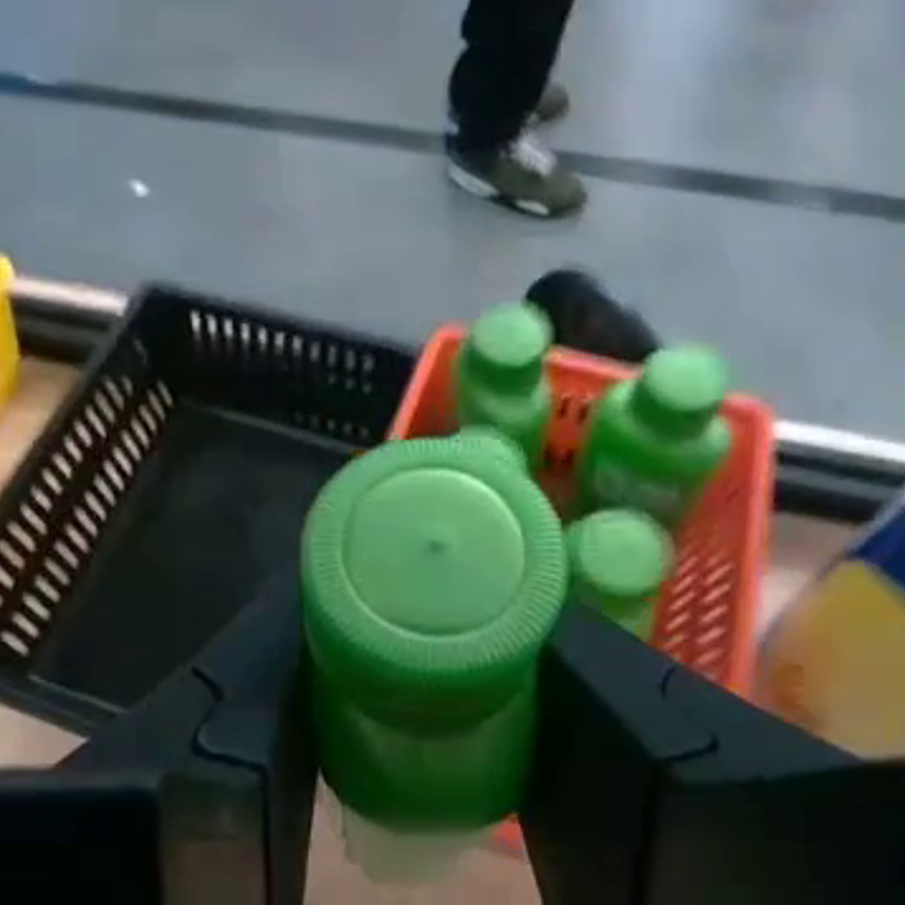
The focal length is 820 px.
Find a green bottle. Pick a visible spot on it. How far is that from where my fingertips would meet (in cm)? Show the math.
Where the fingertips would meet: pixel (411, 588), depth ≈ 10.9 cm
Green bottle: pixel (658, 428), depth ≈ 21.9 cm
Ahead = object depth − fingertip depth = 21.9 − 10.9 = 11.0 cm
Right of the fingertips ≈ 7.7 cm
Down from the fingertips ≈ -2.4 cm
Straight-line distance = √(ahead² + right² + down²) = √(11.0² + 7.7² + (-2.4)²) = 13.6 cm
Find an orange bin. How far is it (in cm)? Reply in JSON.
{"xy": [709, 592], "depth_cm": 24.7}
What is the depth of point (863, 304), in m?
1.46
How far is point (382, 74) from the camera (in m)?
1.89
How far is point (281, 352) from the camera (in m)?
0.30
